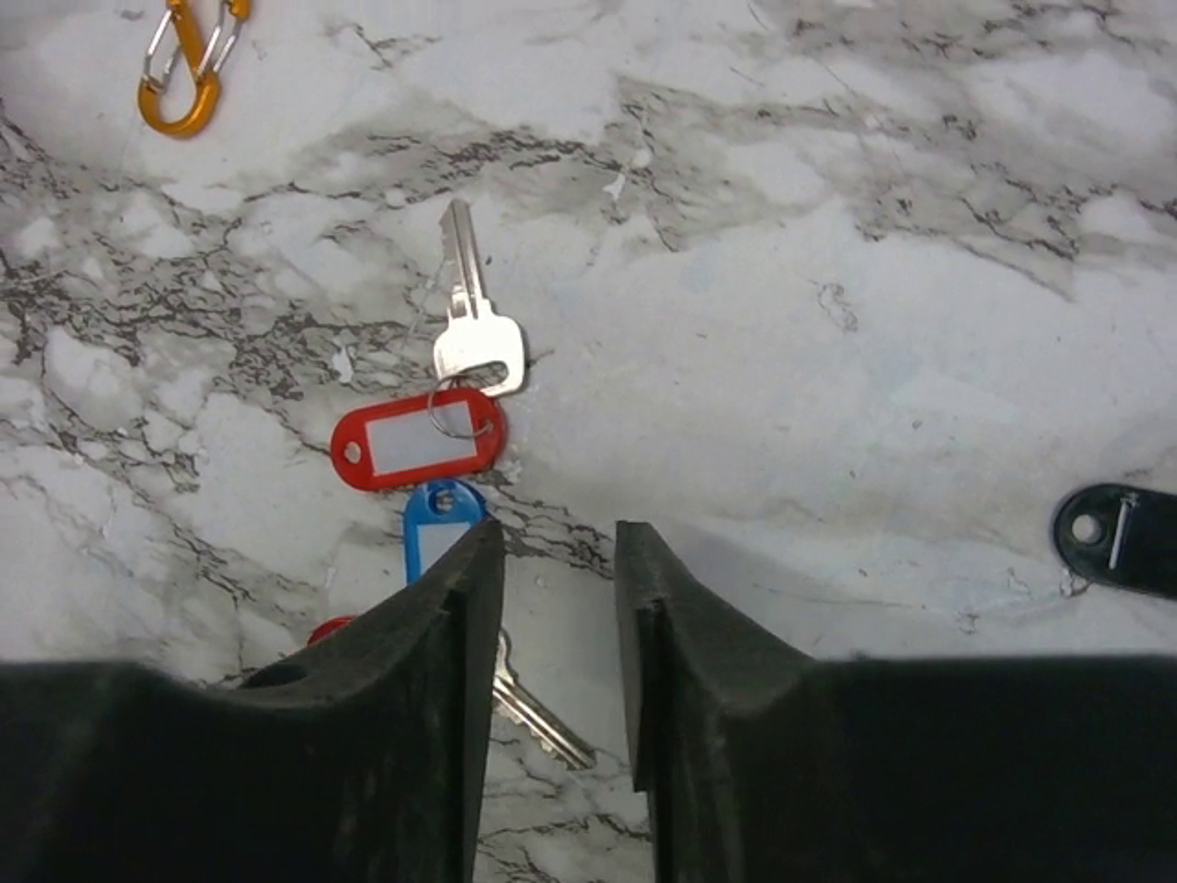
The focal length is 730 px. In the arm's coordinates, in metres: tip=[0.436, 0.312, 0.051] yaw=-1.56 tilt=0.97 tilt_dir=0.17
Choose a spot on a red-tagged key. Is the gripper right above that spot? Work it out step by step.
Red-tagged key: pixel (387, 446)
Going straight down, the gripper lands at: (591, 526)
Offset right in the image ≈ -0.054 m
Offset up in the image ≈ 0.022 m
Image right, in the arm's axes = (cos(yaw), sin(yaw)) = (cos(-1.56), sin(-1.56)) = (0.011, -1.000)
Image up, in the arm's axes = (-sin(yaw), cos(yaw)) = (1.000, 0.011)
Move = offset right · image right + offset up · image up = -0.054 · (0.011, -1.000) + 0.022 · (1.000, 0.011) = (0.021, 0.054) m
Goal = tip + move = (0.436, 0.312) + (0.021, 0.054) = (0.457, 0.366) m
Length of the move = √(0.021² + 0.054²) = 0.058 m
Lined up (within 0.02 m)? 0.058 ≥ 0.02, so no
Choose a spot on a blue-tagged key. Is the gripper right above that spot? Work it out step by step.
Blue-tagged key: pixel (447, 506)
Going straight down, the gripper lands at: (591, 526)
Offset right in the image ≈ -0.037 m
Offset up in the image ≈ 0.005 m
Image right, in the arm's axes = (cos(yaw), sin(yaw)) = (cos(-1.56), sin(-1.56)) = (0.011, -1.000)
Image up, in the arm's axes = (-sin(yaw), cos(yaw)) = (1.000, 0.011)
Move = offset right · image right + offset up · image up = -0.037 · (0.011, -1.000) + 0.005 · (1.000, 0.011) = (0.005, 0.037) m
Goal = tip + move = (0.436, 0.312) + (0.005, 0.037) = (0.441, 0.349) m
Length of the move = √(0.005² + 0.037²) = 0.037 m
Lined up (within 0.02 m)? 0.037 ≥ 0.02, so no
